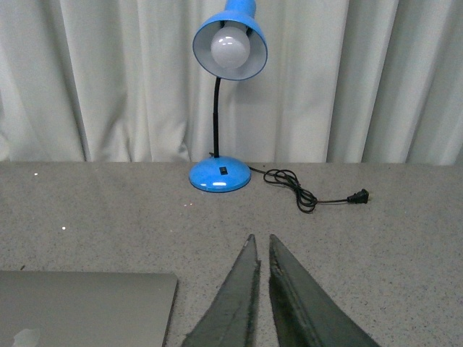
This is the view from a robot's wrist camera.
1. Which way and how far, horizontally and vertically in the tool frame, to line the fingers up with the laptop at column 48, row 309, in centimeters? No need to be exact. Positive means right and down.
-24, 26
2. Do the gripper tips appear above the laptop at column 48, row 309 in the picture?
yes
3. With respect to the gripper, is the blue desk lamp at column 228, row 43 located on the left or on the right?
left
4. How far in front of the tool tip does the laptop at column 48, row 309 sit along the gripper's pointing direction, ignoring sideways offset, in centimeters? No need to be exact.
15
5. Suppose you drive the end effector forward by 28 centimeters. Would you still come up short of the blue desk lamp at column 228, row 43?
yes
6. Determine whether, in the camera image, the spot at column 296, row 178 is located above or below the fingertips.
above
